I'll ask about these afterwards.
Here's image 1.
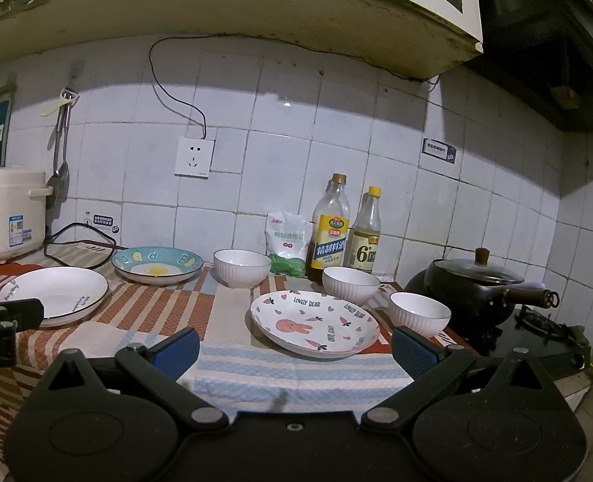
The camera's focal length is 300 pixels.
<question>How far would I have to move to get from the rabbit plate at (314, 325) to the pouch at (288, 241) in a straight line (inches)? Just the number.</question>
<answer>11.2</answer>
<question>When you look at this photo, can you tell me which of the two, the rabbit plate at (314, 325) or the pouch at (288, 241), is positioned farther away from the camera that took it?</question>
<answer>pouch</answer>
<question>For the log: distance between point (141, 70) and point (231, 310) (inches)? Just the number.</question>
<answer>25.0</answer>
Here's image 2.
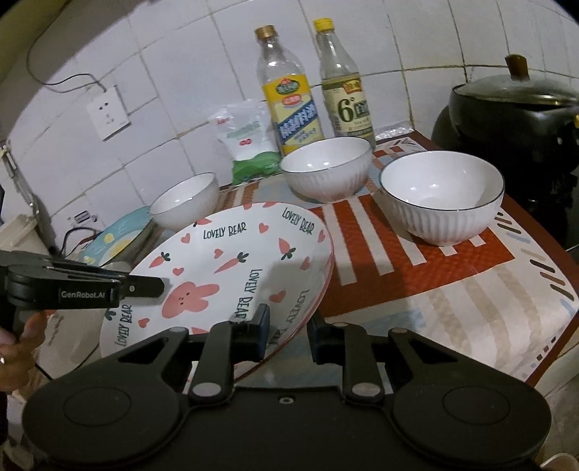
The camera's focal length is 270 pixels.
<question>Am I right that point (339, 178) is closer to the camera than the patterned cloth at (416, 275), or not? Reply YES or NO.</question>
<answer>NO</answer>
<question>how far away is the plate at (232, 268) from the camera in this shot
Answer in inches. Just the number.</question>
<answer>8.8</answer>
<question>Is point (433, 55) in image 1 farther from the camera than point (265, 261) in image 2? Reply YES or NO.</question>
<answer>YES</answer>
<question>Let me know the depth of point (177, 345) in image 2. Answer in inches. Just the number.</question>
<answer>3.0</answer>
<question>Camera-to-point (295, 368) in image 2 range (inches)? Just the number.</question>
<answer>6.9</answer>
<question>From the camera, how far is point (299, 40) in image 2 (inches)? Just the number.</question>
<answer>14.3</answer>
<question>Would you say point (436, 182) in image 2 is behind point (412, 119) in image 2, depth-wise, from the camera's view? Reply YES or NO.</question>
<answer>NO</answer>
